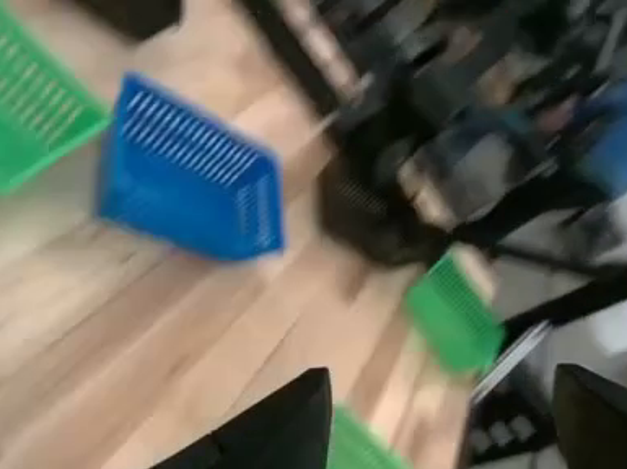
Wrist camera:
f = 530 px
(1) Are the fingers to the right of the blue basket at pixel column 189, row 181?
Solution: yes
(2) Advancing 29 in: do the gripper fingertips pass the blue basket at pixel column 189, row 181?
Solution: yes
